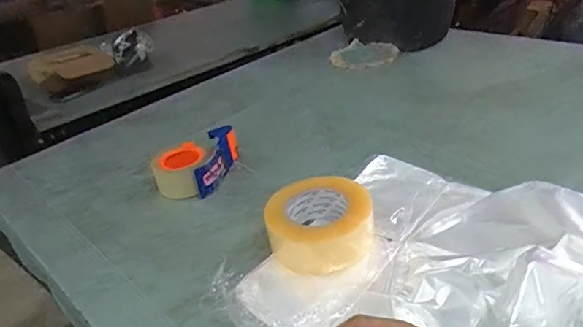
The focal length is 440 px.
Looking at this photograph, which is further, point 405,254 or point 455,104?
point 455,104

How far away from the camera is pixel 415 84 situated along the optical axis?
105.0cm

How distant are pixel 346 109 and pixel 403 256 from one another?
1.629 ft

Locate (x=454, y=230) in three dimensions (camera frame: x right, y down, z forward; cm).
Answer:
(19.8, 8.1, 53.7)

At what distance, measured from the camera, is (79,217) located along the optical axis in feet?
2.460

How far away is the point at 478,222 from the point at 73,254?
0.596 metres

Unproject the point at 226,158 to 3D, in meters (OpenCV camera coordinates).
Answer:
(-0.118, -0.010, 0.799)

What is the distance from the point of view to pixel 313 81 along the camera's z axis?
1107 mm

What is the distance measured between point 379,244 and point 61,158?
761mm

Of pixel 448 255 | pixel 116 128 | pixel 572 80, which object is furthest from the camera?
pixel 116 128

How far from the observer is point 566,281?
35.1 centimetres

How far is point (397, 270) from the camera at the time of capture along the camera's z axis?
50.7 centimetres

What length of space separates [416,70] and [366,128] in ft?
1.117

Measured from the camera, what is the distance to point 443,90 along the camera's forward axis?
0.992 meters

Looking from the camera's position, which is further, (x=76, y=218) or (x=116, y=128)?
(x=116, y=128)

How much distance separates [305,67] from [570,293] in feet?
3.123

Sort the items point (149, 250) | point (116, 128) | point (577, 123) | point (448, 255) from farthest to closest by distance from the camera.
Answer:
1. point (116, 128)
2. point (577, 123)
3. point (149, 250)
4. point (448, 255)

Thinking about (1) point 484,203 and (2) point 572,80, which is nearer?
(1) point 484,203

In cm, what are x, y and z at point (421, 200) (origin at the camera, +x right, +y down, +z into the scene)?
(18.2, 5.1, 61.8)

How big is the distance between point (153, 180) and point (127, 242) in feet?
0.490

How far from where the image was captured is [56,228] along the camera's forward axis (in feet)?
2.422

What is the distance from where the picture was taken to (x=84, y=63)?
200.0 cm

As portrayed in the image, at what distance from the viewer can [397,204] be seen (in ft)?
2.021
